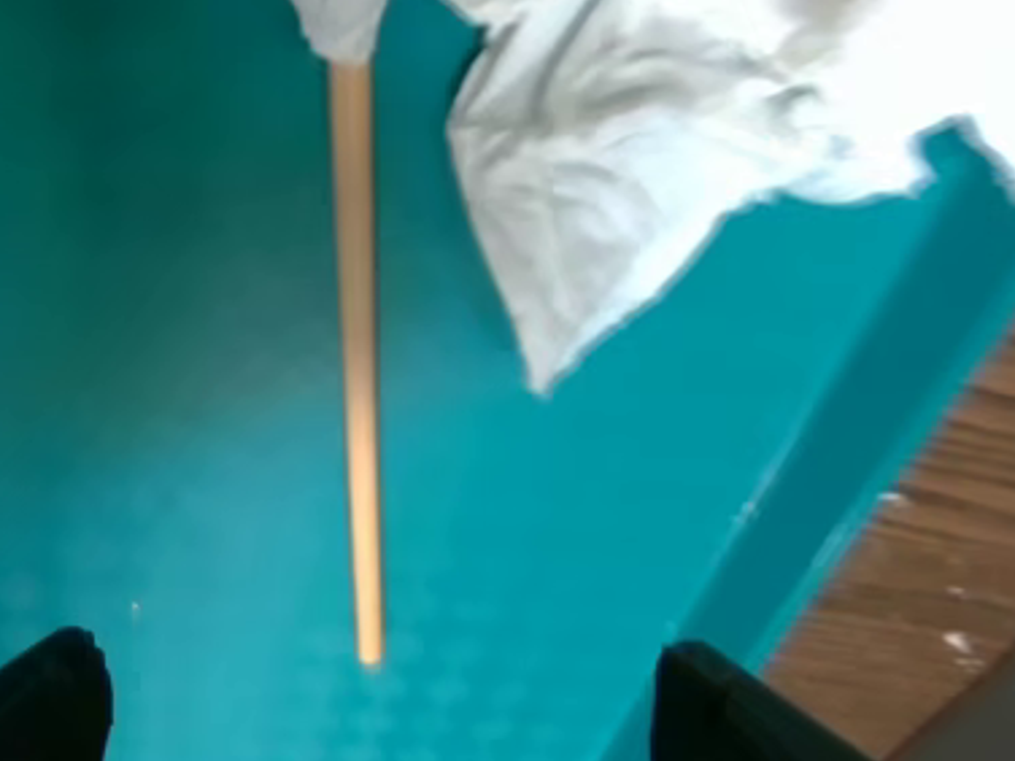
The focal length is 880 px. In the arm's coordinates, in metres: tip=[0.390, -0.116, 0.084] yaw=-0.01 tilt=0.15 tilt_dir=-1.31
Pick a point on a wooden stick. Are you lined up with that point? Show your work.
Wooden stick: at (354, 93)
Going straight down, the gripper lands at: (363, 285)
Gap right in the image ~ -0.001 m
Gap up in the image ~ 0.037 m
Image right, in the arm's axes = (cos(yaw), sin(yaw)) = (cos(-0.01), sin(-0.01)) = (1.000, -0.010)
Image up, in the arm's axes = (-sin(yaw), cos(yaw)) = (0.010, 1.000)
Move = gap right * image right + gap up * image up = -0.001 * (1.000, -0.010) + 0.037 * (0.010, 1.000) = (-0.001, 0.037) m
New position = tip + move = (0.390, -0.116) + (-0.001, 0.037) = (0.389, -0.079) m
Distance to move = sqrt((-0.001)**2 + 0.037**2) = 0.037 m
Lined up (within 0.02 m)? 0.037 >= 0.02, so no
